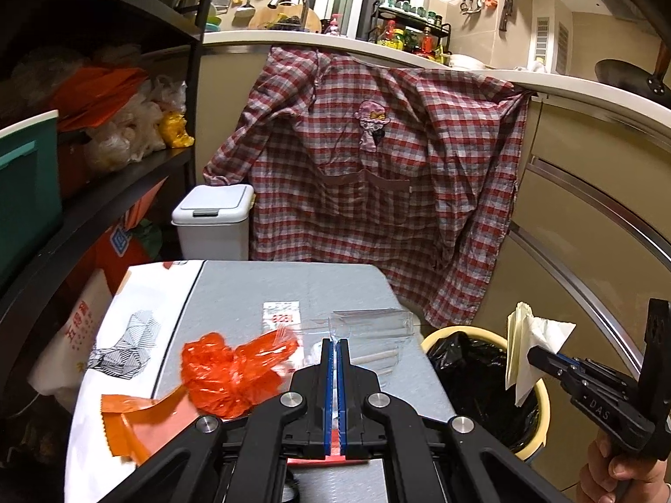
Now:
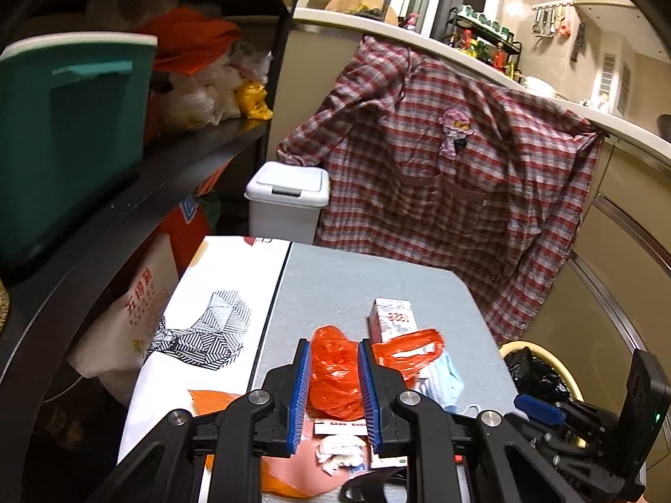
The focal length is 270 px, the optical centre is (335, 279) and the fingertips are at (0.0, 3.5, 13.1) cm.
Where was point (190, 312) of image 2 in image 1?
[114, 333]
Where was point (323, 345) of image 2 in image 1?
[188, 349]
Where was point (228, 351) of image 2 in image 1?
[139, 363]
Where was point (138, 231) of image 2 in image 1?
[60, 271]
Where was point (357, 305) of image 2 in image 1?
[257, 311]
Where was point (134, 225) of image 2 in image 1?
[55, 266]
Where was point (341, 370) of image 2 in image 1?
[204, 370]
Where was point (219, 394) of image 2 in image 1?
[126, 397]
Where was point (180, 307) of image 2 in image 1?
[107, 330]
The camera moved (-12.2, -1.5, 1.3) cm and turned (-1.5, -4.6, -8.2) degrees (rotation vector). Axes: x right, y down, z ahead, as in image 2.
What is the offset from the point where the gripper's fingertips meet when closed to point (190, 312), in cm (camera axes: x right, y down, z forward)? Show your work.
In image 1: (114, 333)
Lens distortion: too large to triangulate
Depth by eye ≈ 30.1 cm
Right of the camera ≈ -18.2 cm
Down from the camera ≈ 4.1 cm
From the fingertips = (right, down, depth) - fingertips = (-18.2, 4.1, 30.1) - (0.0, 3.5, 13.1) = (-18.2, 0.6, 17.0) cm
Is that point where the fingertips would close? no
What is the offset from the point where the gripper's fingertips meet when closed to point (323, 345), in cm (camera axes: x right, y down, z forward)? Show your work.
In image 1: (188, 349)
Lens distortion: too large to triangulate
Depth by eye ≈ 23.3 cm
Right of the camera = (x - centre x) · depth / focal length = (323 - 335) · 23.3 / 270 = -1.0 cm
Down from the camera = (y - centre y) · depth / focal length = (345 - 279) · 23.3 / 270 = 5.7 cm
From the fingertips = (right, down, depth) - fingertips = (-1.0, 5.7, 23.3) - (0.0, 3.5, 13.1) = (-1.0, 2.2, 10.2) cm
Is that point where the fingertips would close? no
